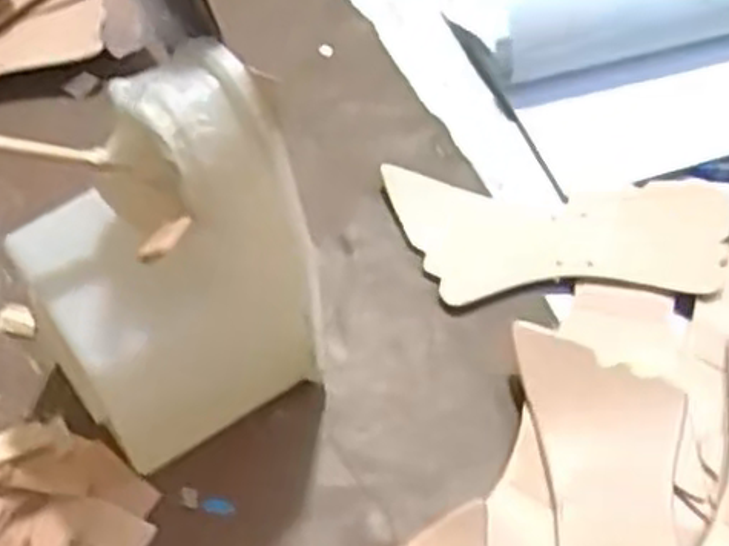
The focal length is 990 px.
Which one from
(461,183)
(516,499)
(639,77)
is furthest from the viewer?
(639,77)

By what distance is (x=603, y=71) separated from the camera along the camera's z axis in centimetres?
69.3

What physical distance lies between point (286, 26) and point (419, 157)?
154mm

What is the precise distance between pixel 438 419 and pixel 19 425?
0.226 meters

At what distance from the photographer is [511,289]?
590 mm

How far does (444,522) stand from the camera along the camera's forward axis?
48.9 cm

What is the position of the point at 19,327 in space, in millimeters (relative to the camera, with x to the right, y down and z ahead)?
(-199, 31, 568)

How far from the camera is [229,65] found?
0.407 metres

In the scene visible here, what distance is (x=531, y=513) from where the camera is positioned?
503mm

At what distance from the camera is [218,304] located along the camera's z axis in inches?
17.39

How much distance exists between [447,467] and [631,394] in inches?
4.12

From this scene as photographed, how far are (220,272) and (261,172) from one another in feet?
0.171

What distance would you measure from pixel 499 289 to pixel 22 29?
37.9cm

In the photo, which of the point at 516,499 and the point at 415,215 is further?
the point at 415,215

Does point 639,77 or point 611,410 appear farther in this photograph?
point 639,77

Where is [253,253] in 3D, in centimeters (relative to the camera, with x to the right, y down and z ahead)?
(-4.8, -0.8, 43.0)

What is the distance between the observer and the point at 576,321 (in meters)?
0.581

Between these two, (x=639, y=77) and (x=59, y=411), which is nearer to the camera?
(x=59, y=411)

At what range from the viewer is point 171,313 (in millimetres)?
441

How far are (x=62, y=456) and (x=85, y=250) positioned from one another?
0.400 ft

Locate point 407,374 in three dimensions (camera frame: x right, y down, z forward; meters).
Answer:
(0.024, 0.058, 0.562)

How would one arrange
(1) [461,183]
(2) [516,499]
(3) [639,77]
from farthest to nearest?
1. (3) [639,77]
2. (1) [461,183]
3. (2) [516,499]

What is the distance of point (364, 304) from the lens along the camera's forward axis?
0.594m
